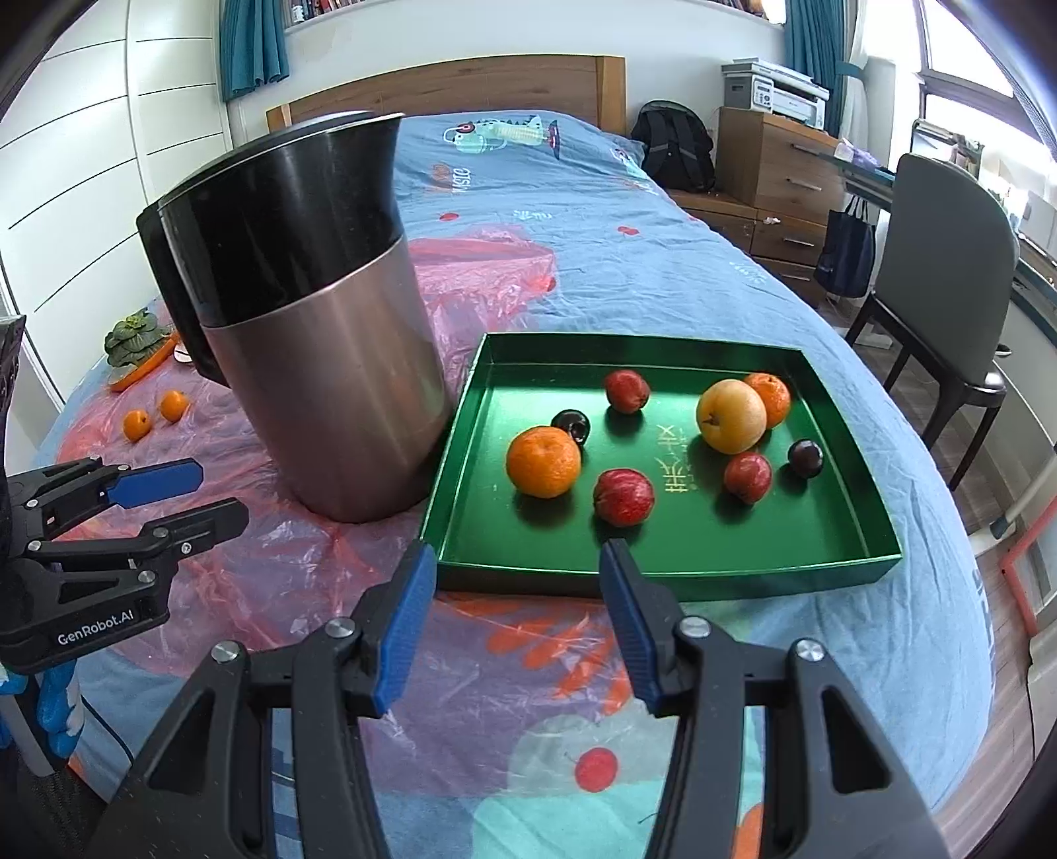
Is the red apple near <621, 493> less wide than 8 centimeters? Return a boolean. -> true
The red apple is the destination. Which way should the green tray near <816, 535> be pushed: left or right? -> left
